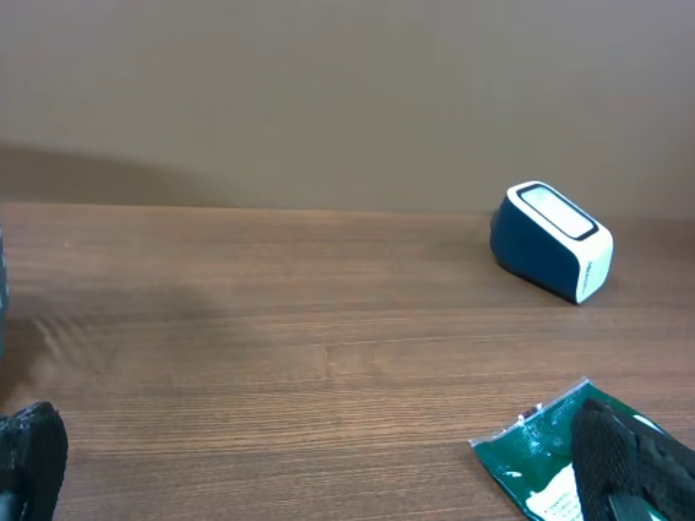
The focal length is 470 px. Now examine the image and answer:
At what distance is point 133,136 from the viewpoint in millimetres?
559

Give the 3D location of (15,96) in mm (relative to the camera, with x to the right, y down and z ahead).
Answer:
(-377, -187, 514)

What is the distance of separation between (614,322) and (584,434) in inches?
17.24

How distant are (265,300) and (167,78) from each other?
0.968 feet

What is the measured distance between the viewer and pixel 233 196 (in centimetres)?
61.8

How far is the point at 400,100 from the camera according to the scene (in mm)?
587

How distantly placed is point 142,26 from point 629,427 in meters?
0.573

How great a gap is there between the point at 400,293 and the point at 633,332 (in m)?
0.226

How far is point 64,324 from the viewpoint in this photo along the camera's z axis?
369 millimetres

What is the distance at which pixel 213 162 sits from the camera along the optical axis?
591mm

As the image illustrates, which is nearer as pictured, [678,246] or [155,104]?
[155,104]

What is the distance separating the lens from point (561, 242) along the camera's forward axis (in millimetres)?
477

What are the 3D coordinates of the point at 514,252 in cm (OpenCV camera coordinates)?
(18.3, -0.9, 52.4)

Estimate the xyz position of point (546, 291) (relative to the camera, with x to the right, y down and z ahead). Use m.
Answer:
(0.213, 0.033, 0.511)

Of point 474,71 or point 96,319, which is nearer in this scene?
point 96,319

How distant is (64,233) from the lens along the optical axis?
50.3cm

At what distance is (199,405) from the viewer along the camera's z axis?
314 mm

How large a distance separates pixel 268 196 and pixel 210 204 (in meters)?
0.077

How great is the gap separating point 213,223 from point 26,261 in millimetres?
199

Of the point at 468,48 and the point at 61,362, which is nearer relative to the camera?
the point at 61,362

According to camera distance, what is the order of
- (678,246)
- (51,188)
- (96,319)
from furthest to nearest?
1. (678,246)
2. (51,188)
3. (96,319)

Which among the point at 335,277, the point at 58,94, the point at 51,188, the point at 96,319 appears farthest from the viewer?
the point at 51,188

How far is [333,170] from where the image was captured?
2.041 feet
